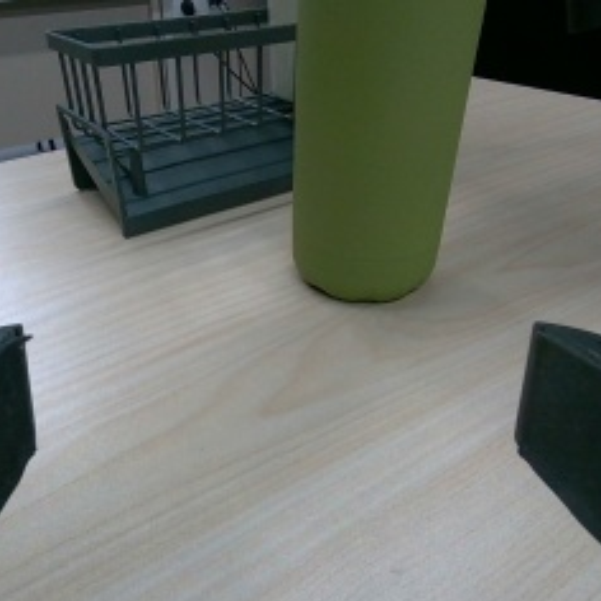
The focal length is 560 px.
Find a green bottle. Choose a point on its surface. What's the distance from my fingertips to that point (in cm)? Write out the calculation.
Where the fingertips would meet: at (278, 342), depth ≈ 11.4 cm
Green bottle: at (383, 49), depth ≈ 19.5 cm
Ahead = object depth - fingertip depth = 19.5 - 11.4 = 8.1 cm
Right of the fingertips ≈ 4.4 cm
Down from the fingertips ≈ -9.8 cm
Distance = sqrt(ahead^2 + right^2 + down^2) = sqrt(8.1^2 + 4.4^2 + (-9.8)^2) = 13.5 cm
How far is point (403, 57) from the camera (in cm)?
19.5
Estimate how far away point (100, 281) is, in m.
0.285
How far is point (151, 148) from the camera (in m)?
0.367
